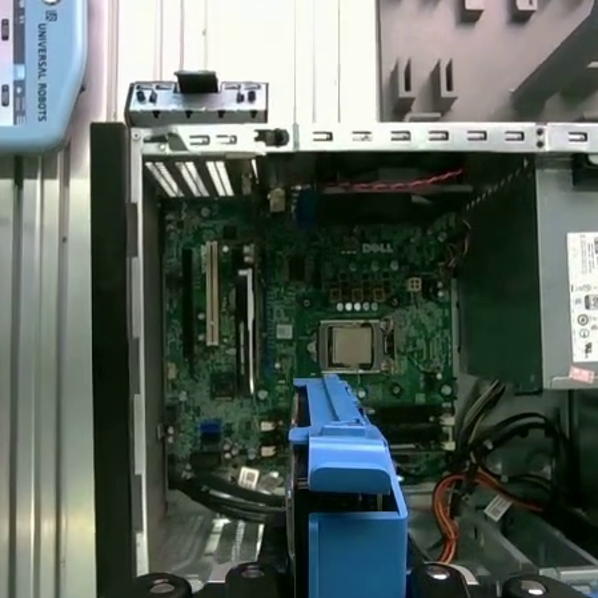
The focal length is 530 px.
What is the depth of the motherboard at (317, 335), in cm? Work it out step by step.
Physical size ≈ 24.3 cm
Edges: (164, 334), (451, 336)
Size in the image = sqrt((451 - 164)^2 + (336 - 334)^2) = 287 px
Depth = focal length * physical size / size in the image = 530 * 24.3 / 287 = 44.9 cm
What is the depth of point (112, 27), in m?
0.460
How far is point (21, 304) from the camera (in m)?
0.455
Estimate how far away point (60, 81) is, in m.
0.419
